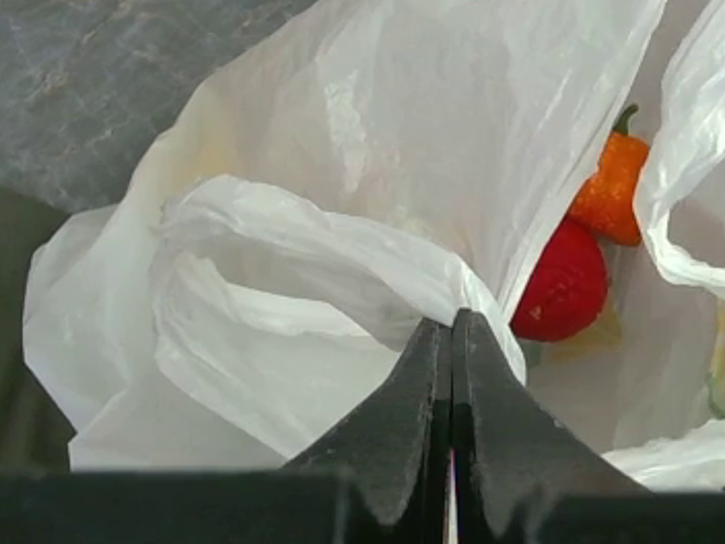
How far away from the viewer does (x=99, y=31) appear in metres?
0.454

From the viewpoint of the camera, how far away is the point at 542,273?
1.286 feet

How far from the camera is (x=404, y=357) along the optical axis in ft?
0.398

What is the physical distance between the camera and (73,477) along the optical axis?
0.036 metres

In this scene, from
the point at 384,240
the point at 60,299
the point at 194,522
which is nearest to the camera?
the point at 194,522

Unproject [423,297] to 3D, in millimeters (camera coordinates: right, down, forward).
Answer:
(12, 5, 152)

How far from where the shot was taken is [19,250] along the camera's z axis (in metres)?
0.392

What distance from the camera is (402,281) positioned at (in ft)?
0.507

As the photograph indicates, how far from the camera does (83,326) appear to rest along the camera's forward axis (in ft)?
1.196

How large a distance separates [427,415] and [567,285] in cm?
30.9

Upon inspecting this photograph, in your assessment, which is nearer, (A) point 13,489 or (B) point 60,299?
(A) point 13,489

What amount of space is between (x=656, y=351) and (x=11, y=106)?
354 mm

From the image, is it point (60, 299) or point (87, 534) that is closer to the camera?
point (87, 534)

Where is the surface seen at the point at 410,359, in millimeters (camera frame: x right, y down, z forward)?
(7, 13, 120)

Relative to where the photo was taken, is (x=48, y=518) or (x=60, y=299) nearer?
(x=48, y=518)

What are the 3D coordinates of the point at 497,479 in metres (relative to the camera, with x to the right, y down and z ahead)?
(0.013, 0.020, 0.077)

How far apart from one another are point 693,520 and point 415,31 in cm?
29.2

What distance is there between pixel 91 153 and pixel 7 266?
0.077 meters

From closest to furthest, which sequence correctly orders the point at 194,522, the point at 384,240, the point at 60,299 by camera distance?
the point at 194,522 → the point at 384,240 → the point at 60,299

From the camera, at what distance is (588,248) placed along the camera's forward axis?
0.397 meters

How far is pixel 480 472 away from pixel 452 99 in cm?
22.9

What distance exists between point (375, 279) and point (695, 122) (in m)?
0.130

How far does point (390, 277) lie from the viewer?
0.512 ft
